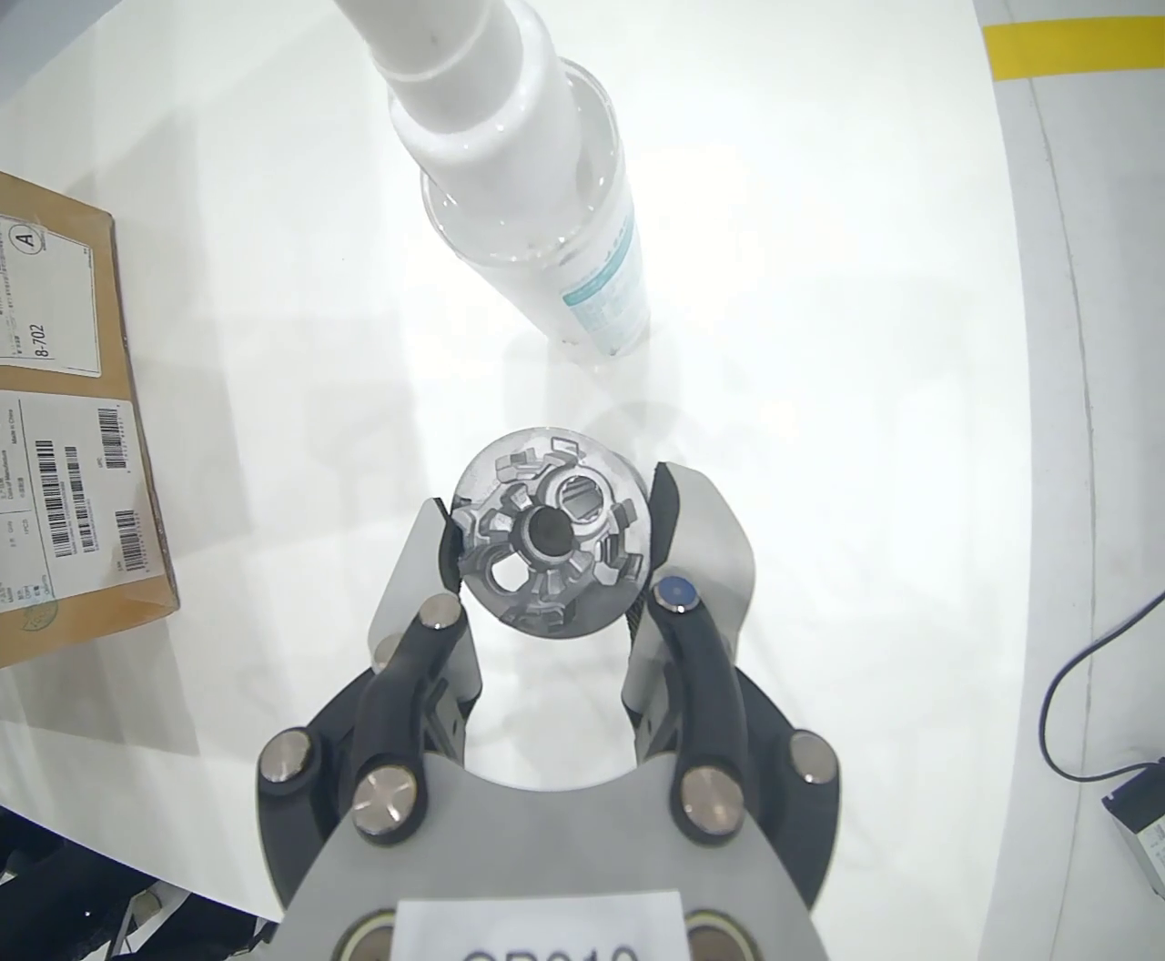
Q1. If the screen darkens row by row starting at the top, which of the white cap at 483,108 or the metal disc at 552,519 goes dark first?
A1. the white cap

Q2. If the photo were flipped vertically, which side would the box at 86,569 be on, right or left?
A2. left

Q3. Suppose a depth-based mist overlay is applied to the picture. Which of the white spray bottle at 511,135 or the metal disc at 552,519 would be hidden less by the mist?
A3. the white spray bottle

